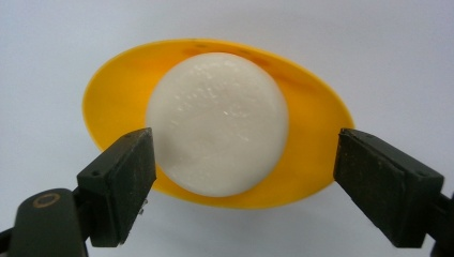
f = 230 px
### Which is farther away in this picture, the white ball or the yellow bowl?
the yellow bowl

### How far apart are the white ball at [217, 115] and the yellow bowl at [123, 82] in real space, point to point?
5.5 centimetres

### will need to grip the white ball, how wide is it
5.7 centimetres

